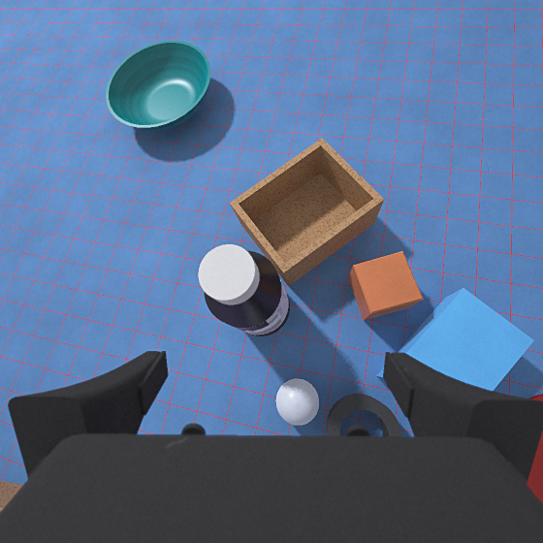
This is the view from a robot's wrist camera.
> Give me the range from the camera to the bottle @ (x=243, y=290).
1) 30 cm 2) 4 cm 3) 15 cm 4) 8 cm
3) 15 cm
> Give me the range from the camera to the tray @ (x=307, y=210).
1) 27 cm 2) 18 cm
1) 27 cm
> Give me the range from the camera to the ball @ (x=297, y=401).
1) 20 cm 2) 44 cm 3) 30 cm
1) 20 cm
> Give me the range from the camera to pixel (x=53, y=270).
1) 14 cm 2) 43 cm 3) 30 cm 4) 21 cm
3) 30 cm
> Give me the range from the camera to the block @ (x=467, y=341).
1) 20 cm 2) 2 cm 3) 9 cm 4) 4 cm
1) 20 cm
